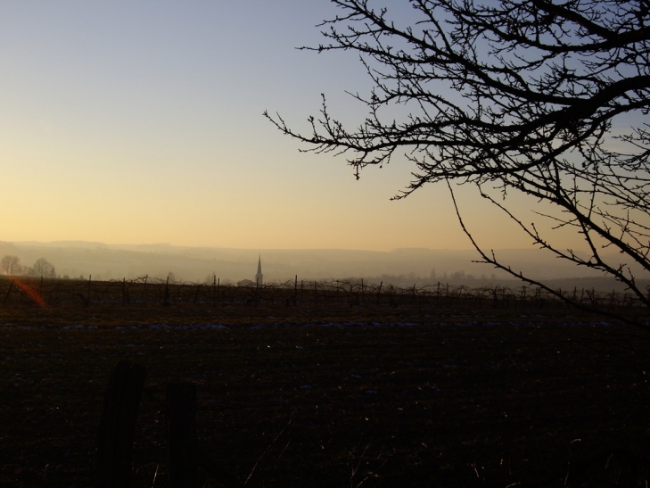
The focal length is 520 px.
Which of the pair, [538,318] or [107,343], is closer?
[107,343]

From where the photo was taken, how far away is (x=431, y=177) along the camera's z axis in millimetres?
3269

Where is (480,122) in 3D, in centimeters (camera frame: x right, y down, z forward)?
(95, -74, 317)

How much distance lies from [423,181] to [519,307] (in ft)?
160

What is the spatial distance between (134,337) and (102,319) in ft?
22.5

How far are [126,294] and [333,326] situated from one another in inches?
754

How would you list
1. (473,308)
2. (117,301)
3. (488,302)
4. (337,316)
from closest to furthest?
(337,316) → (117,301) → (473,308) → (488,302)

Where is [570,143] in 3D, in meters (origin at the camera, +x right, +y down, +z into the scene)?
(1.42, -0.59, 3.01)

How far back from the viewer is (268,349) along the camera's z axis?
16924 mm

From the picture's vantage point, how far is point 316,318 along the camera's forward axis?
89.6ft

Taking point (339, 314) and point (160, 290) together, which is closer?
point (339, 314)

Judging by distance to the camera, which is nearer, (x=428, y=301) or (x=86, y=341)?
(x=86, y=341)

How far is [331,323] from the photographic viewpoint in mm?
25015

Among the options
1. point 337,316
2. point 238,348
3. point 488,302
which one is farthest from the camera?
point 488,302

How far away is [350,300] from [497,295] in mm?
16314

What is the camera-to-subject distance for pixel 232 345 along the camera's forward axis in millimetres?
17456

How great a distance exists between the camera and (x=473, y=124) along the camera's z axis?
10.4 ft

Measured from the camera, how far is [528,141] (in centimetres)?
309

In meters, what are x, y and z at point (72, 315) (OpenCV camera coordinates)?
(-12.33, 3.49, 25.37)

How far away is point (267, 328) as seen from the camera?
887 inches

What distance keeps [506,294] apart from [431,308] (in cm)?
1462

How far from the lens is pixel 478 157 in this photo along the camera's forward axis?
9.73 feet

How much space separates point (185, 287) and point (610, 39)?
53356 mm
